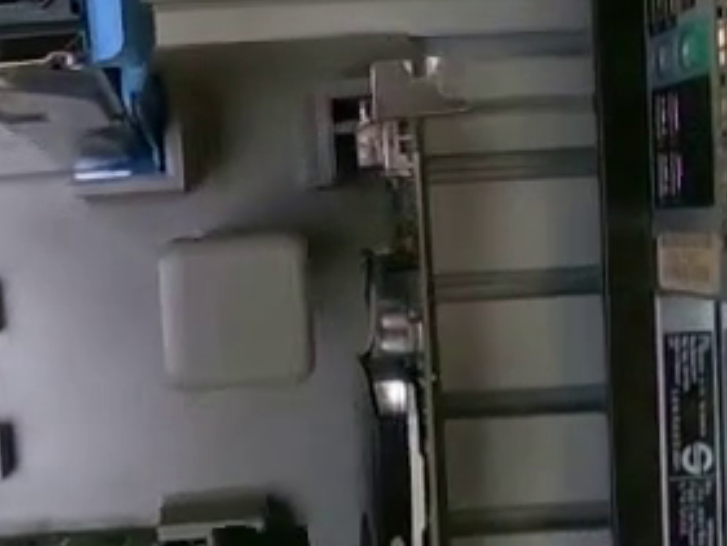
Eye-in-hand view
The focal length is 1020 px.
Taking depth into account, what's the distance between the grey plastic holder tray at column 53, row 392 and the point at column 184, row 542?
It comes to 0.064 m.
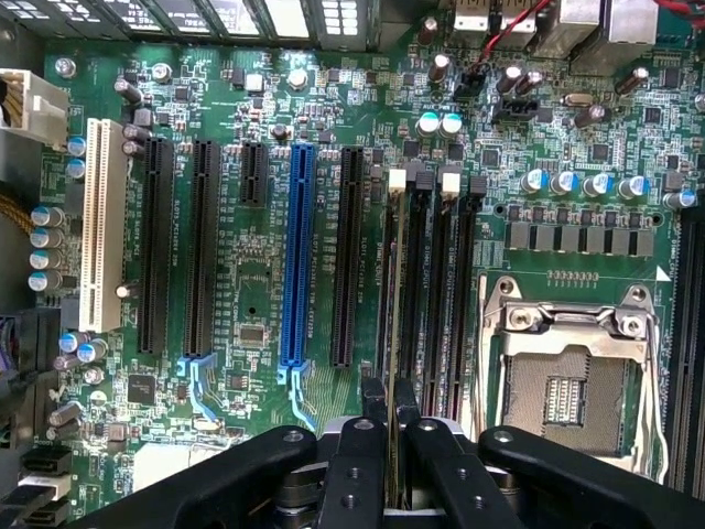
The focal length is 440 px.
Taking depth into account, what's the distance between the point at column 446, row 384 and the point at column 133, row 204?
It comes to 0.154 m.
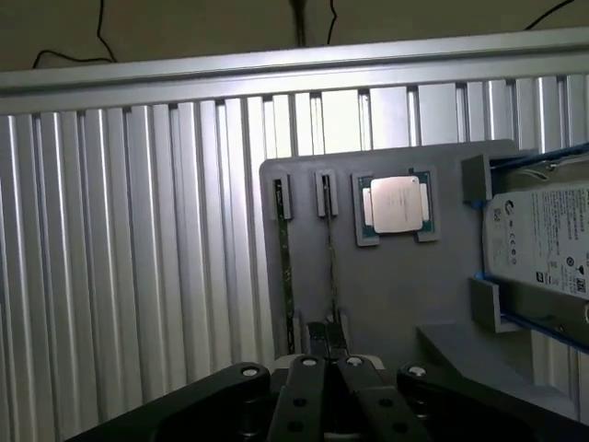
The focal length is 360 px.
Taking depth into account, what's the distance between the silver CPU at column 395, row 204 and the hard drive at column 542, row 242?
It comes to 0.098 m.
